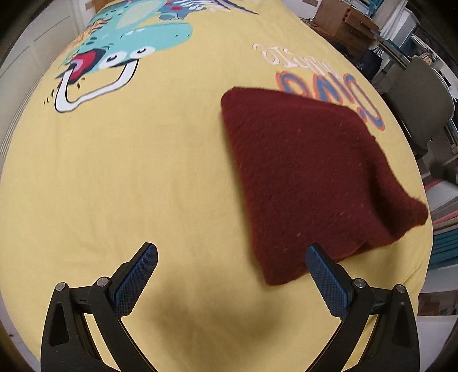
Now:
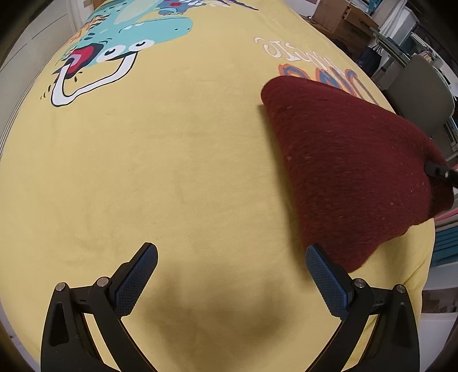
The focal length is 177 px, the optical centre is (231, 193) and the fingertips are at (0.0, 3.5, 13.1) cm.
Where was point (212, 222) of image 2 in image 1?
[207, 228]
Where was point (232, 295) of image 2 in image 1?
[229, 296]
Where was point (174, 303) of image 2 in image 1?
[172, 304]
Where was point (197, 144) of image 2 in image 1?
[193, 154]
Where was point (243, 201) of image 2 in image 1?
[236, 209]
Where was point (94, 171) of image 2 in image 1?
[97, 178]
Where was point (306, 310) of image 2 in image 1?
[302, 312]
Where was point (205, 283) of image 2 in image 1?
[202, 285]
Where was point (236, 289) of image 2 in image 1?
[232, 291]
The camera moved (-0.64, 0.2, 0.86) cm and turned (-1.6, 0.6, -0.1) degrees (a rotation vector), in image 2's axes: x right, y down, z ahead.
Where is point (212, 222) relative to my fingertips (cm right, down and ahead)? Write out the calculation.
Match in image 1: (207, 228)
Lens distortion: small
Corrected for the turn = (207, 228) rotated by (1.6, -0.6, 0.1) degrees = (205, 223)
Shift in x = 205 - 212 = -7 px, too small to triangulate
Depth by eye ≈ 16.6 cm
Right of the camera = (x - centre x) · depth / focal length = (212 - 231) · 16.6 / 177 = -1.8 cm
Down from the camera = (y - centre y) · depth / focal length = (222 - 193) · 16.6 / 177 = 2.7 cm
From the fingertips = (right, down, depth) - fingertips = (-1.8, 2.7, 16.6) - (0.0, 3.5, 13.1) = (-1.8, -0.8, 3.5) cm
Would the fingertips close on that exact spot? no
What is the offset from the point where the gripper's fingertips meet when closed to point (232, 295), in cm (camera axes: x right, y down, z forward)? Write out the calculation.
Match in image 1: (229, 296)
Lens distortion: too large to triangulate
Depth by eye ≈ 14.7 cm
Right of the camera ≈ 0.1 cm
Down from the camera ≈ 9.6 cm
From the fingertips = (right, down, depth) - fingertips = (0.1, 9.6, 14.7) - (0.0, 3.5, 13.1) = (0.1, 6.1, 1.6) cm
Would the fingertips close on that exact spot? no
